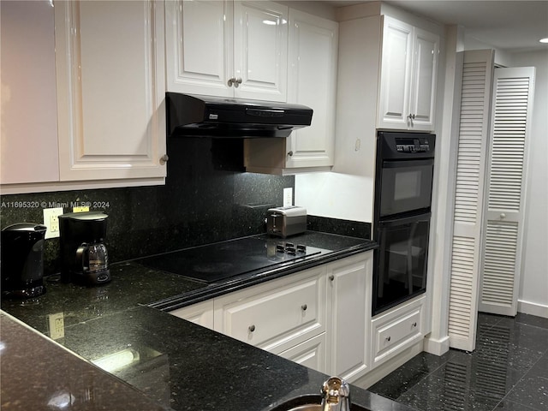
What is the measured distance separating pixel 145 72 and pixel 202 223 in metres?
1.01

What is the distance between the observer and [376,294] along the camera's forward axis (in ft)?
10.2

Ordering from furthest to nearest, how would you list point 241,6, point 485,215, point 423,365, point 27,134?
point 485,215
point 423,365
point 241,6
point 27,134

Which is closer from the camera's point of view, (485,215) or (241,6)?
(241,6)

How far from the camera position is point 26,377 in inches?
32.3

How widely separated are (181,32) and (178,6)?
0.37 ft

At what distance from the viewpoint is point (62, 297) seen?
191cm

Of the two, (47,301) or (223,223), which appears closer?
(47,301)

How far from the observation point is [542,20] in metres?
3.35

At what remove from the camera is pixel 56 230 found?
2.19 metres

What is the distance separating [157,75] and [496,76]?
3.41 meters

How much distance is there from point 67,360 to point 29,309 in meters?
1.01

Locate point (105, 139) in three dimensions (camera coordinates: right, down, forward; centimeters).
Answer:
(-68, -27, 198)

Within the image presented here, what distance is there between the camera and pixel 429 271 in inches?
143

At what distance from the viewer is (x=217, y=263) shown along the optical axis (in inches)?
96.3

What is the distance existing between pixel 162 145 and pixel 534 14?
8.53 feet

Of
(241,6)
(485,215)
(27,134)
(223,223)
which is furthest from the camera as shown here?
(485,215)

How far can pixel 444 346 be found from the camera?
374 cm

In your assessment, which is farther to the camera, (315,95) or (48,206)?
(315,95)

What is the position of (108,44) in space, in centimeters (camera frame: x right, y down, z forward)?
(-66, -64, 194)

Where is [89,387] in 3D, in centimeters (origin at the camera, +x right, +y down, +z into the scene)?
(-30, 30, 80)

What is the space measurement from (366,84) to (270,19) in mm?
749

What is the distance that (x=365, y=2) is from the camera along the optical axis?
2932 mm
